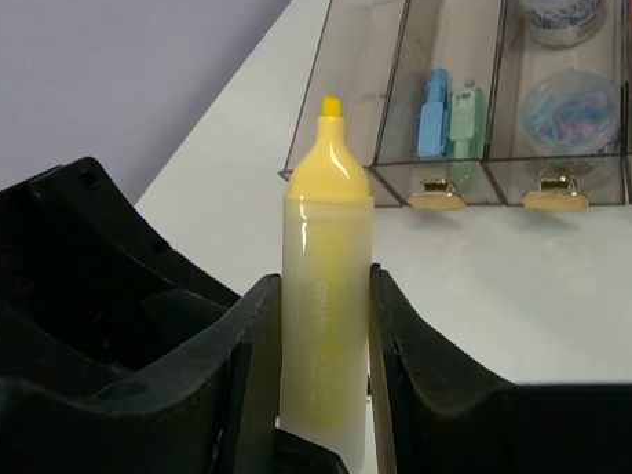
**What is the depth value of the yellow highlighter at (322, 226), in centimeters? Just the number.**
14

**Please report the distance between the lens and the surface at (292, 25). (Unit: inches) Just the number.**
23

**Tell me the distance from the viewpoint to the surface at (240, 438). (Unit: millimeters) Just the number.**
83

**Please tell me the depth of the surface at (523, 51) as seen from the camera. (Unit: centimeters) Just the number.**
42

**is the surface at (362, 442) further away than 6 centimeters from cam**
Yes.

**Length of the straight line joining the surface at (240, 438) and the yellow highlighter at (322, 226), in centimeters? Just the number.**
6

